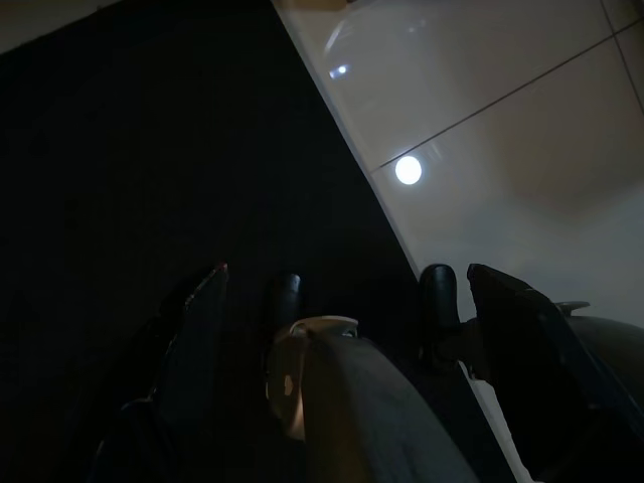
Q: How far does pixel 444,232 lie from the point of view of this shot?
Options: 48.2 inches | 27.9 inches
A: 27.9 inches
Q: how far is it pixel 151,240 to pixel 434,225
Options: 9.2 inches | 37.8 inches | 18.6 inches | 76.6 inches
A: 18.6 inches
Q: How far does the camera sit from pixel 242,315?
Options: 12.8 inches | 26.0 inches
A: 26.0 inches
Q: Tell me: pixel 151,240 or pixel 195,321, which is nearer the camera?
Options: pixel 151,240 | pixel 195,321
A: pixel 195,321
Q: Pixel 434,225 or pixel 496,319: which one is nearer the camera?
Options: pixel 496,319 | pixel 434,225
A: pixel 496,319
